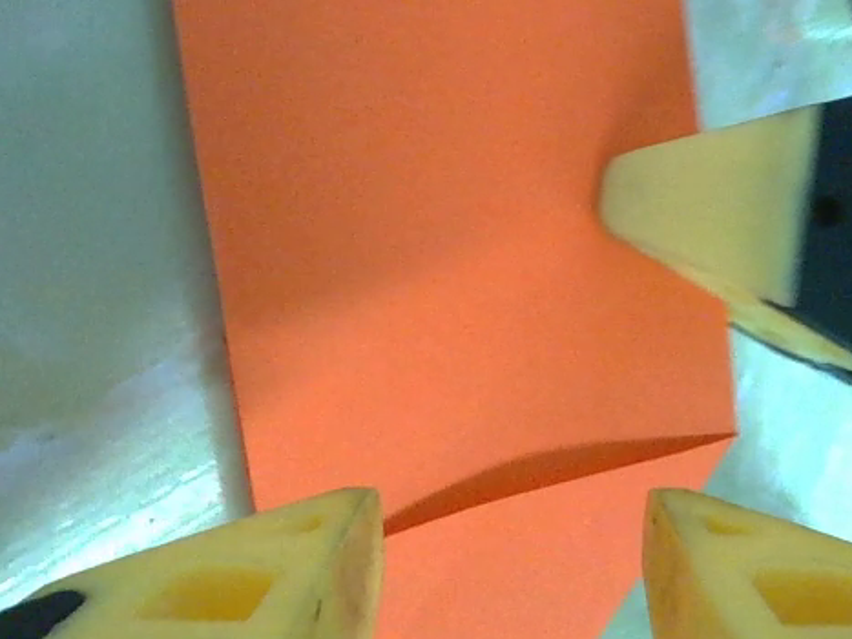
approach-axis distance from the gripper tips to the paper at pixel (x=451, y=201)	0.048 m
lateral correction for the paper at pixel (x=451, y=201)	left
